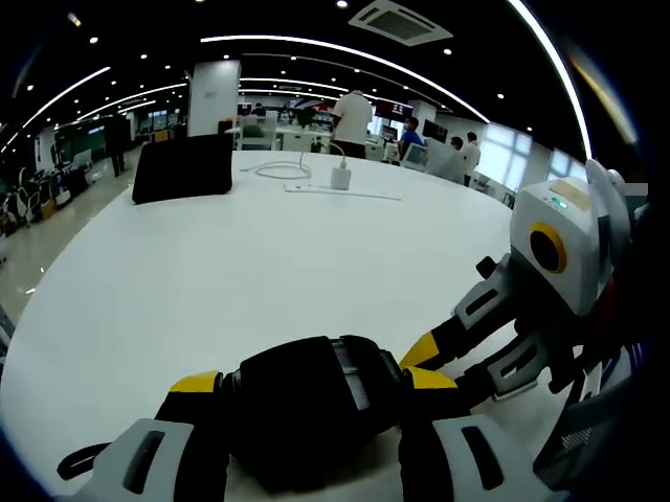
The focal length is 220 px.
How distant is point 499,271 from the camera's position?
128 millimetres

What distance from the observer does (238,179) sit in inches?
19.15

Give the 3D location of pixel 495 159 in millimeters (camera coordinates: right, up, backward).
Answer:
(4276, 2635, -3847)

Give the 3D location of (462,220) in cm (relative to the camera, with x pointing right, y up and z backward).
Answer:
(38.8, 12.7, -53.2)

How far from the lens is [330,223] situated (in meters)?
0.350

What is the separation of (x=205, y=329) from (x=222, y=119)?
17.541 ft

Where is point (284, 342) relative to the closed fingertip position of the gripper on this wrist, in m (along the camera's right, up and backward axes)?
(-0.035, -0.003, -0.053)

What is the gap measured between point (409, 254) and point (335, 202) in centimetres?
19.7

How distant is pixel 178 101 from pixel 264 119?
12.064 ft

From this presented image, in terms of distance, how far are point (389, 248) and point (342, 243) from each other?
0.072 metres

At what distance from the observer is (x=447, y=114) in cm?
475.8

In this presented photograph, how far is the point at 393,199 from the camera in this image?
0.536 metres

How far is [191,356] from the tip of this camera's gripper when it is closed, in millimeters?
109

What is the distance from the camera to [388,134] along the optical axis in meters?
3.168

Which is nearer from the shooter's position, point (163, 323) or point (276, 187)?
point (163, 323)

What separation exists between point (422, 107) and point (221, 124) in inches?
209.19

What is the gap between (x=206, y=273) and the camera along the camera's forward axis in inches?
8.47

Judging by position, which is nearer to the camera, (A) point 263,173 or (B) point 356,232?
(B) point 356,232

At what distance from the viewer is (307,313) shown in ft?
0.645

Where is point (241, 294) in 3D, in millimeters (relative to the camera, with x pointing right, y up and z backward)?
(-79, -28, -201)

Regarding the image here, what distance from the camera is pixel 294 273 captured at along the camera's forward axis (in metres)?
0.239

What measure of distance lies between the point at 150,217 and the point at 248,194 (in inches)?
7.91

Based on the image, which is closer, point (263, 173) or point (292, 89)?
point (263, 173)

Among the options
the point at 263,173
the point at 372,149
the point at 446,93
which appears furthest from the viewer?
the point at 446,93

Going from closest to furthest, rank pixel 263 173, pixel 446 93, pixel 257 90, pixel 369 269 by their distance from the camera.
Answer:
pixel 369 269
pixel 263 173
pixel 446 93
pixel 257 90

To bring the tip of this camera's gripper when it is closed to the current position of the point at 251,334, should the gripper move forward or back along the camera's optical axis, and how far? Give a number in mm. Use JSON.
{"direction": "forward", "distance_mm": 53}

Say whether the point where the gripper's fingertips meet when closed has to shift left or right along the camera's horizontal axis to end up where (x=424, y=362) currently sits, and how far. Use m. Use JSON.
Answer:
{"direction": "right", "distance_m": 0.066}
